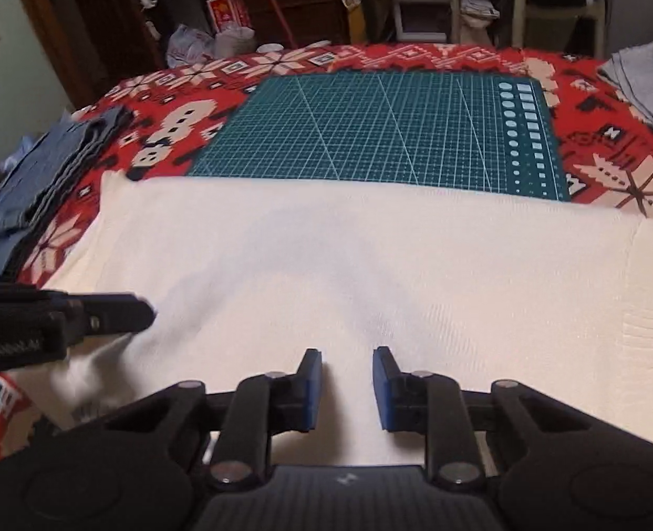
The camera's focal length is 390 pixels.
* **estimated 3D distance, the cream sweater @ (361, 275) to pixel (130, 9):** 2.143 m
* **estimated 3D distance, pixel (129, 68) to the green cutting mat @ (387, 133):** 2.425 m
* **estimated 3D distance, pixel (541, 472) to the folded jeans @ (41, 175):** 0.473 m
* **estimated 3D distance, pixel (33, 415) to pixel (196, 139):** 0.284 m
* **estimated 3D distance, pixel (117, 63) to pixel (215, 421):** 2.802 m
* **pixel (130, 9)/the folded jeans @ (41, 175) closer to camera:** the folded jeans @ (41, 175)
* **the cream sweater @ (361, 275) z distance from camera:** 0.195 m
